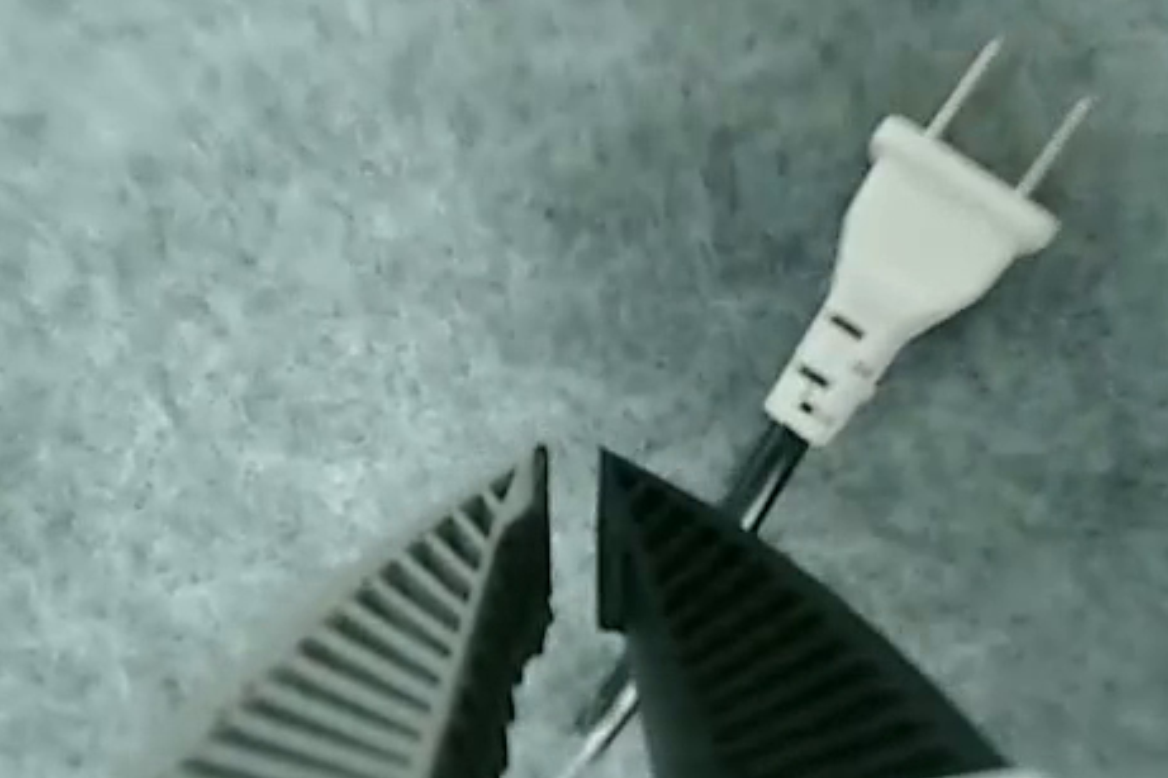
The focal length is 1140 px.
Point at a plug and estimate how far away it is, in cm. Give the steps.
Pixel: (933, 231)
Endpoints: (861, 183), (970, 303)
Apparent size = √((970 − 861)² + (303 − 183)²) = 162 px
Physical size ≈ 1.9 cm
Distance = focal length × physical size / apparent size = 1140 × 1.9 / 162 = 13.4 cm
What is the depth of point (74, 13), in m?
0.159
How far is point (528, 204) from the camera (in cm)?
15.3
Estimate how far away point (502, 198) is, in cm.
15.3
